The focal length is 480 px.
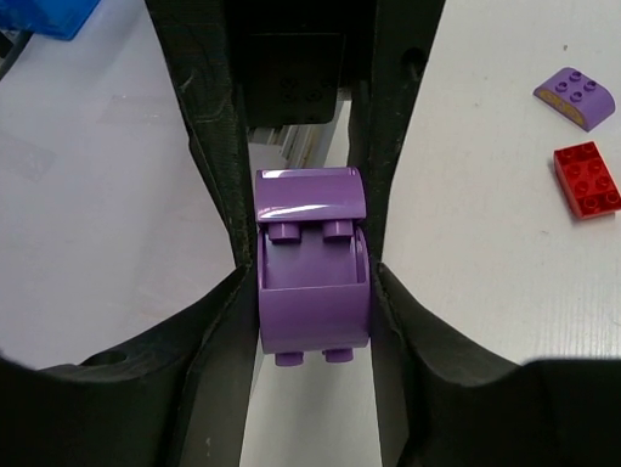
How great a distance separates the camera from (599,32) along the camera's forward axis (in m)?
0.43

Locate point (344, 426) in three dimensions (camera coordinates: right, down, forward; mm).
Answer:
(25, 142, 353)

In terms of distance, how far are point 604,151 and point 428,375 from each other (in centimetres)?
40.0

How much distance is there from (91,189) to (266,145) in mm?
210

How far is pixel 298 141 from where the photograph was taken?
0.49m

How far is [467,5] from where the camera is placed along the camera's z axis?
19.71 inches

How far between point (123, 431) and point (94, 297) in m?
0.46

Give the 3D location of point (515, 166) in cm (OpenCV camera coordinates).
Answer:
(17.8, -5.8, 40.1)

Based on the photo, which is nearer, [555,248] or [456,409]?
[456,409]

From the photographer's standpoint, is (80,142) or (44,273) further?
(80,142)

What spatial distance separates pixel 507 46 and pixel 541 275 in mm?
243

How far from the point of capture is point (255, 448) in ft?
1.20

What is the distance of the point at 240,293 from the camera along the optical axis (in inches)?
4.56

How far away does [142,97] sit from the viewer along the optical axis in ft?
1.94

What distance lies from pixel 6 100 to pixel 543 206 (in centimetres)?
70.6

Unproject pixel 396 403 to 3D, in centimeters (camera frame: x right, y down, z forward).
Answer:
(1.5, 3.0, 8.5)

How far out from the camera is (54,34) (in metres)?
0.71

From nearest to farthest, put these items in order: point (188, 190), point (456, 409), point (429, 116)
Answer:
1. point (456, 409)
2. point (429, 116)
3. point (188, 190)

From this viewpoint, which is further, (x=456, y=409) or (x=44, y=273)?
(x=44, y=273)

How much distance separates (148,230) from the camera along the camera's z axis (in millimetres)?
492

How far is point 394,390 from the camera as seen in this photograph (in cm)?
8.9

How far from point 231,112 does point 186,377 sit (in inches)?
3.54

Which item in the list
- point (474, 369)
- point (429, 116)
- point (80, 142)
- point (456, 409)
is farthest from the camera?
point (80, 142)
